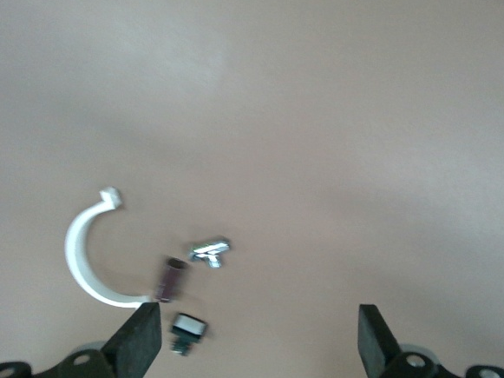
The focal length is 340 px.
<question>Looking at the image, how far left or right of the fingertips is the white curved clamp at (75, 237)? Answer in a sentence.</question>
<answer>To be in line with the white curved clamp at (75, 237), the fingertips should slide 11.4 in to the left.</answer>
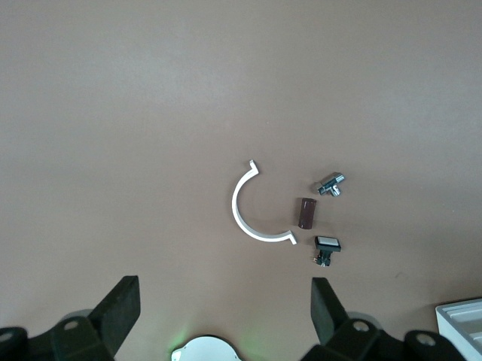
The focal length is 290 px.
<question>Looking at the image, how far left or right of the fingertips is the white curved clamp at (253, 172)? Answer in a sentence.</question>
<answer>To be in line with the white curved clamp at (253, 172), the fingertips should slide 1.2 in to the right.</answer>
